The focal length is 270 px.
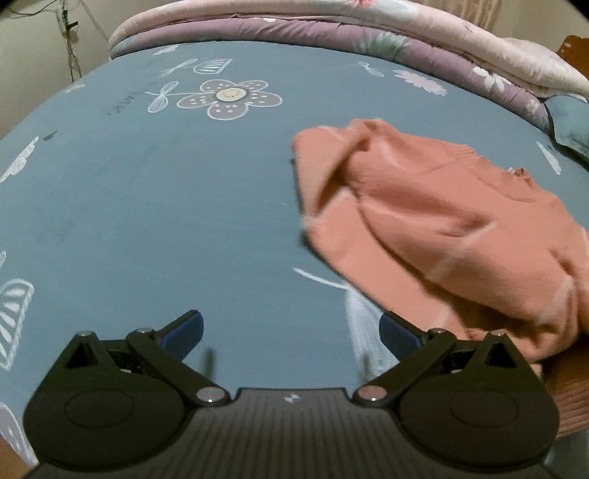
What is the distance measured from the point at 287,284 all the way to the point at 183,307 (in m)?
0.08

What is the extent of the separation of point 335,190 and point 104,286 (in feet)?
0.75

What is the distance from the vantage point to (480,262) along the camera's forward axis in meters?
0.16

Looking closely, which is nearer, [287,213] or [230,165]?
[287,213]

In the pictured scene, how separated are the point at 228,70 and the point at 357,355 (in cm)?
56.4

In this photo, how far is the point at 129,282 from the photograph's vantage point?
200mm

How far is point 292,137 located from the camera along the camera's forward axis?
32.3 centimetres

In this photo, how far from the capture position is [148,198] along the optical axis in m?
0.25

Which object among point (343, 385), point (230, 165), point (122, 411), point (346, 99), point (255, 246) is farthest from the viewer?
point (346, 99)

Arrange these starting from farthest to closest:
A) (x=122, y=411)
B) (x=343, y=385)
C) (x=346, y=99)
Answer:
(x=346, y=99), (x=343, y=385), (x=122, y=411)

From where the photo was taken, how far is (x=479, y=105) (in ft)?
1.69

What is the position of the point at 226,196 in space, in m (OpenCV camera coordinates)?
(-0.064, -0.051, 0.259)

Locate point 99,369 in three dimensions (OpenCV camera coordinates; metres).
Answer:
(-0.055, 0.035, 0.059)

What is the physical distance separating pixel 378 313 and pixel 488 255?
0.10m

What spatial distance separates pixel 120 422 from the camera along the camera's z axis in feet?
0.14

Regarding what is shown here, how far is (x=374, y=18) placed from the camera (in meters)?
0.54

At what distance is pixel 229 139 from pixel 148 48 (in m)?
0.84

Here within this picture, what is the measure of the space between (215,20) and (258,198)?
811 mm

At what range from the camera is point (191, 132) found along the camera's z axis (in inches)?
12.84

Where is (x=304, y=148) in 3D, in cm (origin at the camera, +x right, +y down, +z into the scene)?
(1.2, -9.6, 25.1)

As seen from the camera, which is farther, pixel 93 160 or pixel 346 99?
pixel 346 99

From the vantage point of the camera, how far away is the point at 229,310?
0.20 meters

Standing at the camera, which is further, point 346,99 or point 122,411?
point 346,99
